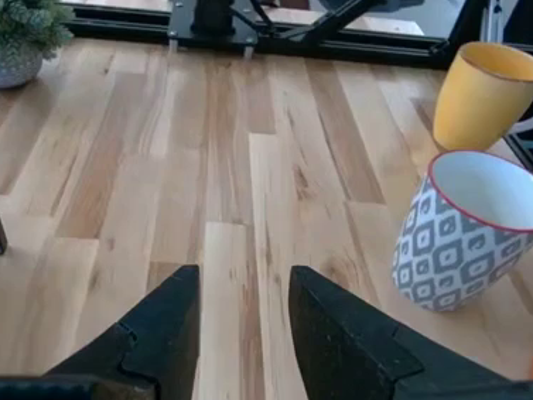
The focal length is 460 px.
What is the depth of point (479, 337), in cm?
34.6
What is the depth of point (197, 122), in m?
0.524
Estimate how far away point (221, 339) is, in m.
0.327
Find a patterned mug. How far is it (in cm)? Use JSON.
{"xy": [475, 222], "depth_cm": 28.7}
